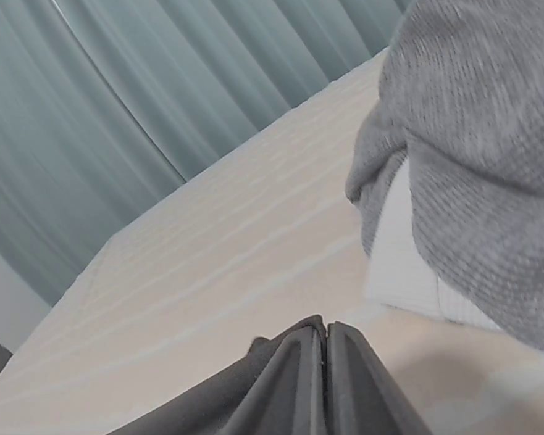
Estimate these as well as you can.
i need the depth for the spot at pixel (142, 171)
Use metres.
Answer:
1.581 metres.
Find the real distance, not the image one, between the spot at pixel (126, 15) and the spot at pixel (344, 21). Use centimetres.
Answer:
97.2 centimetres.
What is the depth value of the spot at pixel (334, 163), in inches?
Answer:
15.7 inches.
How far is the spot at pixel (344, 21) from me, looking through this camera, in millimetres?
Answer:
1148 millimetres.
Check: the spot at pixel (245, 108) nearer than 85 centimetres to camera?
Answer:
Nope.
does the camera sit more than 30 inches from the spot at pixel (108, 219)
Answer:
Yep.
